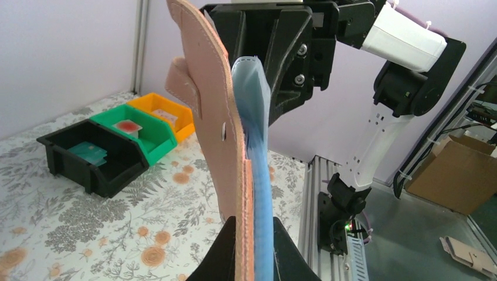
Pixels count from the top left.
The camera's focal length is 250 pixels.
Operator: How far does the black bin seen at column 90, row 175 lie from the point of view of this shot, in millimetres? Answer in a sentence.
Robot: The black bin seen at column 90, row 175 appears at a camera distance of 486 millimetres.
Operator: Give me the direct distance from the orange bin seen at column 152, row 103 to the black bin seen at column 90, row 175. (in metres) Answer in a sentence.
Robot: From the orange bin seen at column 152, row 103 to the black bin seen at column 90, row 175 it is 0.355 metres.
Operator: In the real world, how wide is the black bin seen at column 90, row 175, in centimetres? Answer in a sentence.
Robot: The real-world width of the black bin seen at column 90, row 175 is close to 13.3 centimetres.
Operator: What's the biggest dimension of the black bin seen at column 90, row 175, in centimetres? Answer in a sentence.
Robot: The true length of the black bin seen at column 90, row 175, not its pixel size, is 18.8 centimetres.
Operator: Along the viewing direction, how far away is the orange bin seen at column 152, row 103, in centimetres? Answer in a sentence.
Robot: From where the picture was taken, the orange bin seen at column 152, row 103 is about 79.1 centimetres away.
